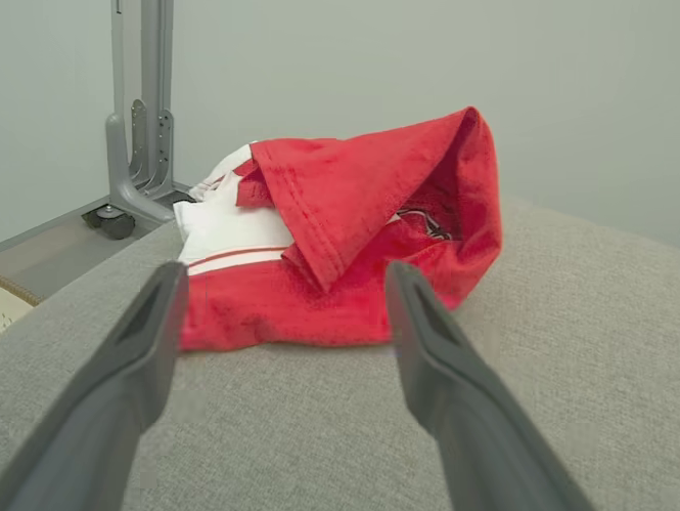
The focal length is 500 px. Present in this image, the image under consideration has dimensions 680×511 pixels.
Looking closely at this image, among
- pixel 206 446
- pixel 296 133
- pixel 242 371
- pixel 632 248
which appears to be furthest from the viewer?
pixel 296 133

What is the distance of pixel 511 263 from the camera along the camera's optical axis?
410mm

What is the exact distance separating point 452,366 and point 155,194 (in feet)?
3.617

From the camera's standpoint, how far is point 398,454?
24.6 centimetres

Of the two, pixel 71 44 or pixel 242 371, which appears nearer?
pixel 242 371

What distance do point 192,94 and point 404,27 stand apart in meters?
0.443

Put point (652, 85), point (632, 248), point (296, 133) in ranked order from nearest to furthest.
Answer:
point (632, 248)
point (652, 85)
point (296, 133)

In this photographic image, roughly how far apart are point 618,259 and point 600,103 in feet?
1.389

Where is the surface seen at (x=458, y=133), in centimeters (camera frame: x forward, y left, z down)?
(30.3, -6.9, -7.1)

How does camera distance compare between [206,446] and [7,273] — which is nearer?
[206,446]

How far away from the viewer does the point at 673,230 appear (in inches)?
32.28

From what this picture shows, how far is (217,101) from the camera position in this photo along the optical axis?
98.7cm

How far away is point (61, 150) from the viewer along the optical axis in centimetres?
83.7

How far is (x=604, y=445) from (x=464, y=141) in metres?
0.176

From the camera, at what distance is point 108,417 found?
6.7 centimetres

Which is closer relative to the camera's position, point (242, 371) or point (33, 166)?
point (242, 371)

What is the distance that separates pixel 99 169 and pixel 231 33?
14.44 inches

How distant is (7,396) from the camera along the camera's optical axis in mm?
251

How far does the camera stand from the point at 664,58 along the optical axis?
0.730 meters

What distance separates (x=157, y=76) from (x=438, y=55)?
558mm

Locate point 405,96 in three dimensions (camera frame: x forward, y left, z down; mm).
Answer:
(863, -110, -268)

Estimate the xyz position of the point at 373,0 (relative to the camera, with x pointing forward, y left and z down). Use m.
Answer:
(0.815, -0.055, -0.411)

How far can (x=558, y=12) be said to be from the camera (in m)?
0.745
